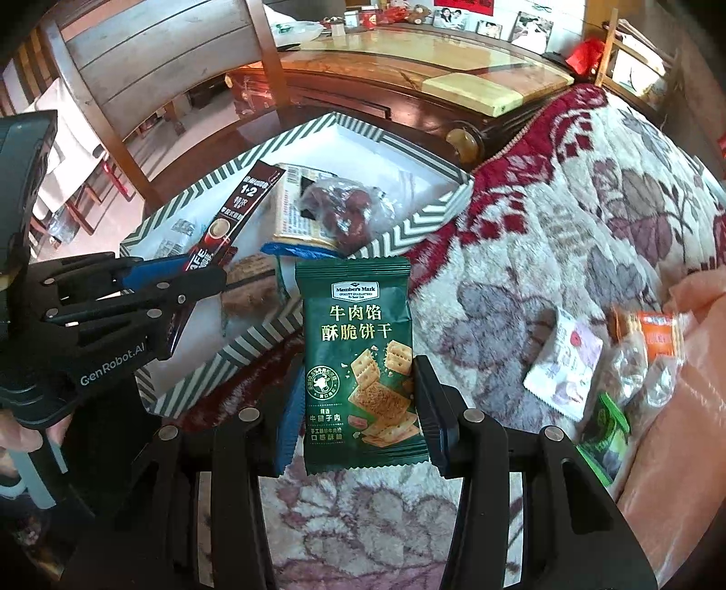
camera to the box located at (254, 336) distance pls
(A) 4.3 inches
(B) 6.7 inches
(B)

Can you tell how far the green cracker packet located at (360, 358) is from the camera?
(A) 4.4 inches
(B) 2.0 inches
(A)

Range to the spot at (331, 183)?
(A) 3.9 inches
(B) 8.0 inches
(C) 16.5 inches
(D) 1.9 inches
(B)

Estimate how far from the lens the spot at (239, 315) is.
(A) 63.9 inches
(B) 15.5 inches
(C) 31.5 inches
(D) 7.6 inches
(D)

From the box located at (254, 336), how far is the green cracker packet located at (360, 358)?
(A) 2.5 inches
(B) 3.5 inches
(B)

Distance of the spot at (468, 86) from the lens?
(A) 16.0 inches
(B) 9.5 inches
(A)

